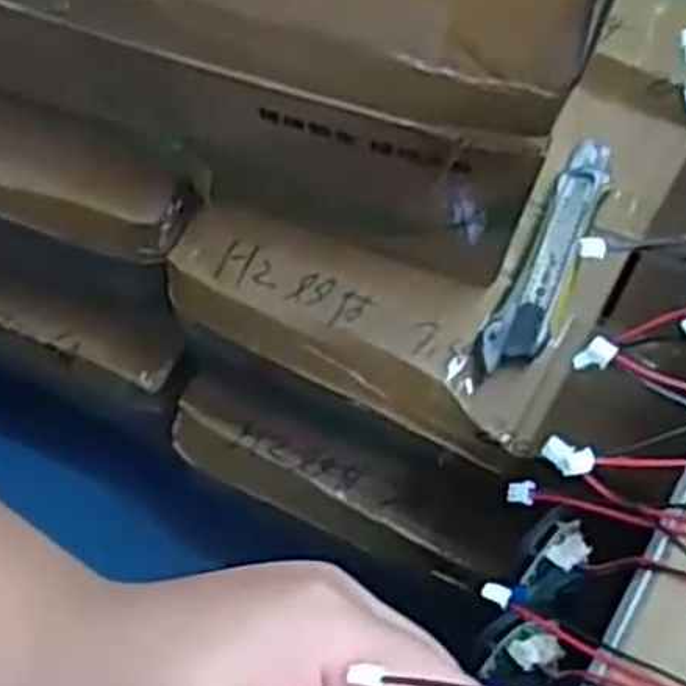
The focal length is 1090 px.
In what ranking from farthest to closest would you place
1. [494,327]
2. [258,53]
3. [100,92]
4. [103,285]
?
[103,285], [494,327], [100,92], [258,53]

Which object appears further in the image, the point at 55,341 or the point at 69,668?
the point at 55,341

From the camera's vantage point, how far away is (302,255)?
645mm

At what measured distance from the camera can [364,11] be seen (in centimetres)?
45.2

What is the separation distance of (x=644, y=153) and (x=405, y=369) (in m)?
0.191

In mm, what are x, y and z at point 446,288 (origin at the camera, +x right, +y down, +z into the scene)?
(60, -30, 645)

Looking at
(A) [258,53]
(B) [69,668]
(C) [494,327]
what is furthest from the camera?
(C) [494,327]

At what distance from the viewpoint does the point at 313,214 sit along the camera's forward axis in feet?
2.048

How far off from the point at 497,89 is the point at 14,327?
1.589 feet

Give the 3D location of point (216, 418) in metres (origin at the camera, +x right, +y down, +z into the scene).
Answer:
(-0.095, 0.058, 0.823)

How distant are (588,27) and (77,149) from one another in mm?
342

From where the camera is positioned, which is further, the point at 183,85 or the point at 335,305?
the point at 335,305

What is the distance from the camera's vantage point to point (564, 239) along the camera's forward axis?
63.9cm

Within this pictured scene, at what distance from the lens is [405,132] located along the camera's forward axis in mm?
502

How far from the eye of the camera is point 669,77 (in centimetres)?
68.4

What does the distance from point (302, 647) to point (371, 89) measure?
0.293 metres

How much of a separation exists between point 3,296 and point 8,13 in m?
0.360

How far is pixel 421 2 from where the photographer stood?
44.3 centimetres

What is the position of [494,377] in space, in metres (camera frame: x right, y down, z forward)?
(0.086, 0.021, 0.622)

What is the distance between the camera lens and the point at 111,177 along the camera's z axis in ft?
2.211

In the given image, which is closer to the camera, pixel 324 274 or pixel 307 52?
pixel 307 52

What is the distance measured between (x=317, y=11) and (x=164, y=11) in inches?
2.59

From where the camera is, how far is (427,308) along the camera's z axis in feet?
2.093
